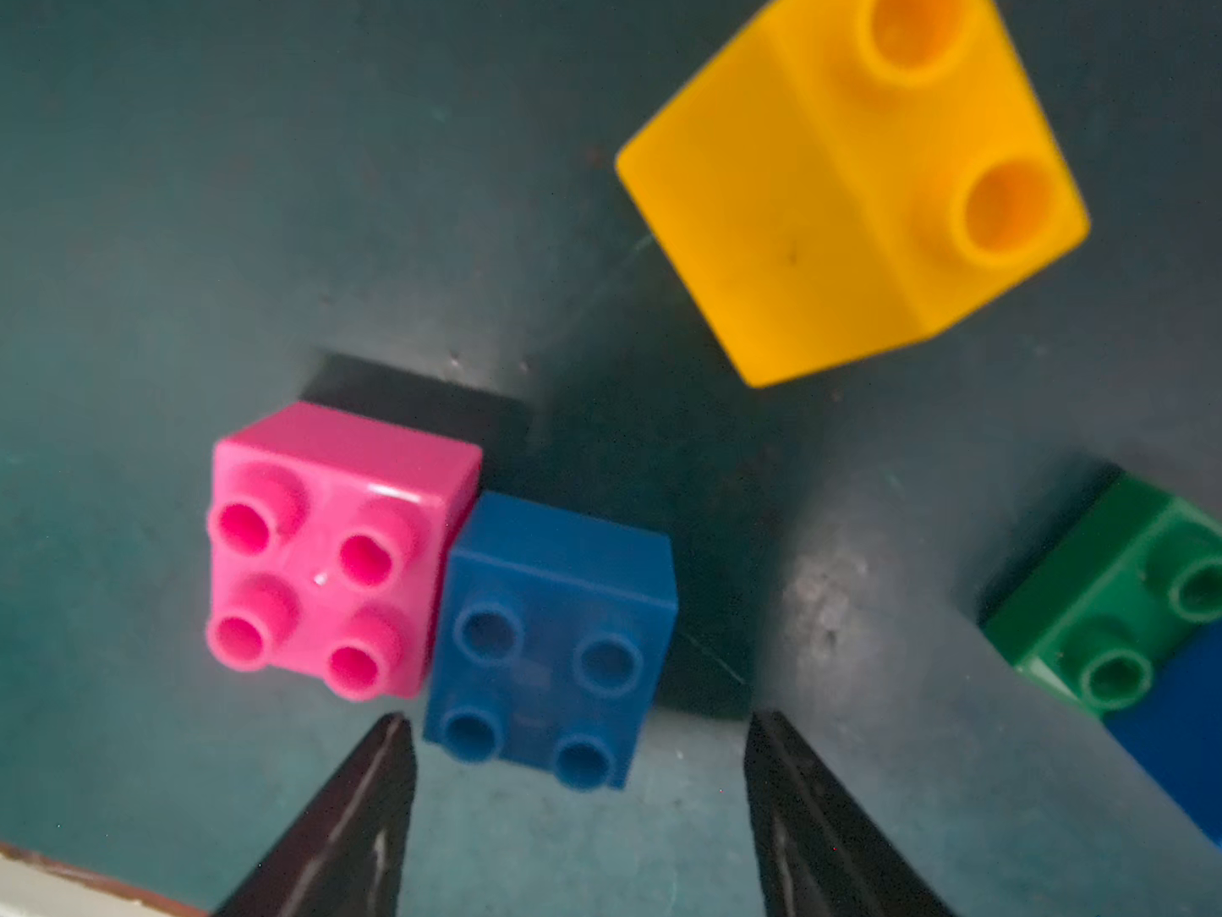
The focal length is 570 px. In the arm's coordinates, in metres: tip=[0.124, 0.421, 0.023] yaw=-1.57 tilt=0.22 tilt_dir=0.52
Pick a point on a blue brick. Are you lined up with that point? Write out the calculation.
Blue brick: at (550, 640)
Going straight down, the gripper lands at: (572, 698)
Error right in the image ~ 0.000 m
Error up in the image ~ 0.028 m
Image right, in the arm's axes = (cos(yaw), sin(yaw)) = (cos(-1.57), sin(-1.57)) = (0.001, -1.000)
Image up, in the arm's axes = (-sin(yaw), cos(yaw)) = (1.000, 0.001)
Move = error right * image right + error up * image up = 0.000 * (0.001, -1.000) + 0.028 * (1.000, 0.001) = (0.028, 0.000) m
New position = tip + move = (0.124, 0.421) + (0.028, 0.000) = (0.152, 0.421) m
Distance to move = sqrt(0.028**2 + 0.000**2) = 0.028 m
Lined up (within 0.02 m)? 0.028 >= 0.02, so no
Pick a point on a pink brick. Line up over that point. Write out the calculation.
Pink brick: at (339, 552)
Going straight down, the gripper lands at: (572, 698)
Error right in the image ~ -0.028 m
Error up in the image ~ 0.040 m
Image right, in the arm's axes = (cos(yaw), sin(yaw)) = (cos(-1.57), sin(-1.57)) = (0.001, -1.000)
Image up, in the arm's axes = (-sin(yaw), cos(yaw)) = (1.000, 0.001)
Move = error right * image right + error up * image up = -0.028 * (0.001, -1.000) + 0.040 * (1.000, 0.001) = (0.040, 0.028) m
New position = tip + move = (0.124, 0.421) + (0.040, 0.028) = (0.164, 0.449) m
Distance to move = sqrt(0.040**2 + 0.028**2) = 0.049 m
Lined up before moving (within 0.02 m)? 0.049 >= 0.02, so no
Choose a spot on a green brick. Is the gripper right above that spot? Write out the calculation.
Green brick: at (1129, 622)
Going straight down, the gripper lands at: (572, 698)
Error right in the image ~ 0.082 m
Error up in the image ~ 0.028 m
Image right, in the arm's axes = (cos(yaw), sin(yaw)) = (cos(-1.57), sin(-1.57)) = (0.001, -1.000)
Image up, in the arm's axes = (-sin(yaw), cos(yaw)) = (1.000, 0.001)
Move = error right * image right + error up * image up = 0.082 * (0.001, -1.000) + 0.028 * (1.000, 0.001) = (0.028, -0.082) m
New position = tip + move = (0.124, 0.421) + (0.028, -0.082) = (0.152, 0.339) m
Distance to move = sqrt(0.028**2 + (-0.082)**2) = 0.087 m
Lined up (within 0.02 m)? 0.087 >= 0.02, so no
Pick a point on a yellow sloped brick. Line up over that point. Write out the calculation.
Yellow sloped brick: at (849, 166)
Going straight down, the gripper lands at: (572, 698)
Error right in the image ~ 0.029 m
Error up in the image ~ 0.083 m
Image right, in the arm's axes = (cos(yaw), sin(yaw)) = (cos(-1.57), sin(-1.57)) = (0.001, -1.000)
Image up, in the arm's axes = (-sin(yaw), cos(yaw)) = (1.000, 0.001)
Move = error right * image right + error up * image up = 0.029 * (0.001, -1.000) + 0.083 * (1.000, 0.001) = (0.083, -0.029) m
New position = tip + move = (0.124, 0.421) + (0.083, -0.029) = (0.207, 0.392) m
Distance to move = sqrt(0.083**2 + (-0.029)**2) = 0.088 m
Lined up before moving (within 0.02 m)? 0.088 >= 0.02, so no
